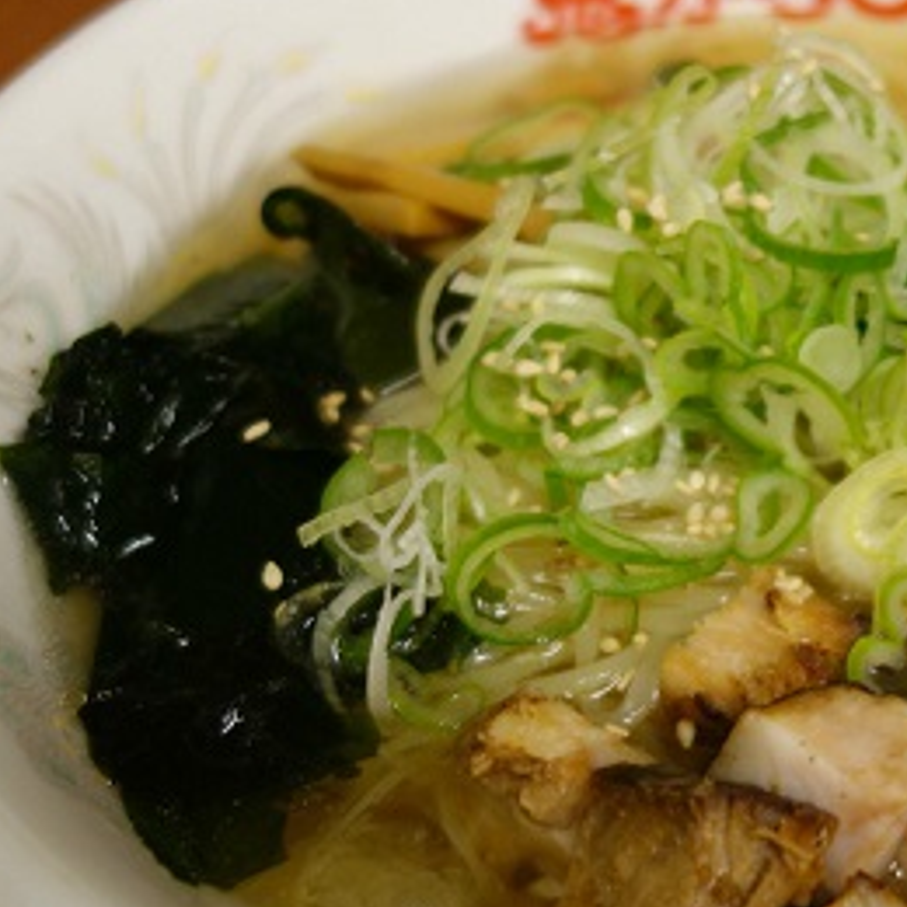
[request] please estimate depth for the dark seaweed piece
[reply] Depth: 242 millimeters.
